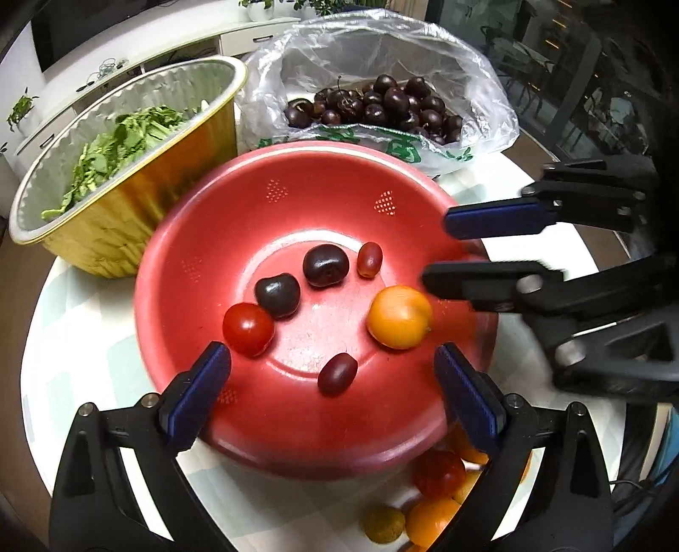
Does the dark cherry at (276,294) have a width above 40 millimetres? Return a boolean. False
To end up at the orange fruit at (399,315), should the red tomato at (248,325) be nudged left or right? Right
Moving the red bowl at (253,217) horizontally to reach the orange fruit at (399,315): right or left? Right
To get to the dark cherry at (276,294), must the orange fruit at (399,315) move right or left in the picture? Left
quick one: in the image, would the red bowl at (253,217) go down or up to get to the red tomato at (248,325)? Down
